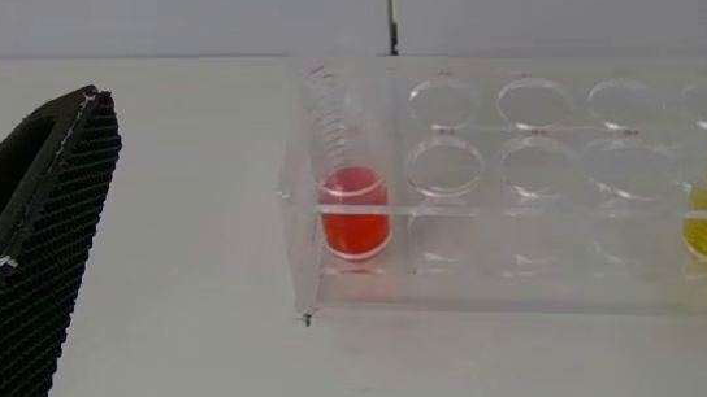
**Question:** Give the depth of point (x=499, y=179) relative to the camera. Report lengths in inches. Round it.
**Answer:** Depth: 15 in.

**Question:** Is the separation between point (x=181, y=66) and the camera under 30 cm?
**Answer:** no

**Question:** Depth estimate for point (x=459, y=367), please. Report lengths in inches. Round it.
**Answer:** 14 in.

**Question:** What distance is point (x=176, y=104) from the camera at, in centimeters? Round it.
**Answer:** I'd estimate 47 cm.

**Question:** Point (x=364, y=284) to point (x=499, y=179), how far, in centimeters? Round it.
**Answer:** Roughly 8 cm.

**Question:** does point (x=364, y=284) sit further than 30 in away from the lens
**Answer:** no

